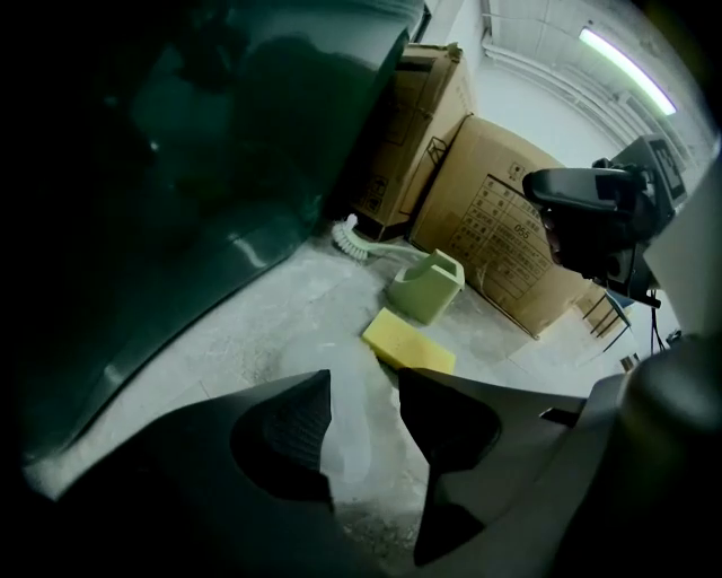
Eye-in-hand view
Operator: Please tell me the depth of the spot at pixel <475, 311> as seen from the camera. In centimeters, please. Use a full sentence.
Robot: In camera coordinates, the spot at pixel <475, 311> has a depth of 40.6 cm.
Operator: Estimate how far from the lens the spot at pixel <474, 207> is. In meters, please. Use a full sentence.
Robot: From where the picture was taken, the spot at pixel <474, 207> is about 0.392 m away.
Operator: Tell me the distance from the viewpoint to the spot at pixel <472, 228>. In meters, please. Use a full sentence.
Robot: The estimated depth of the spot at pixel <472, 228> from the camera is 0.419 m.
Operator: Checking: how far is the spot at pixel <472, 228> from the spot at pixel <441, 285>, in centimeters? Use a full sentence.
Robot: The 3D distance between the spot at pixel <472, 228> and the spot at pixel <441, 285> comes to 29.4 cm.
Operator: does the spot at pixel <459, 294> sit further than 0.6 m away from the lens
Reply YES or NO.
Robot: NO.
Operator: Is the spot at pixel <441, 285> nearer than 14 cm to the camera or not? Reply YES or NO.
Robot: NO.
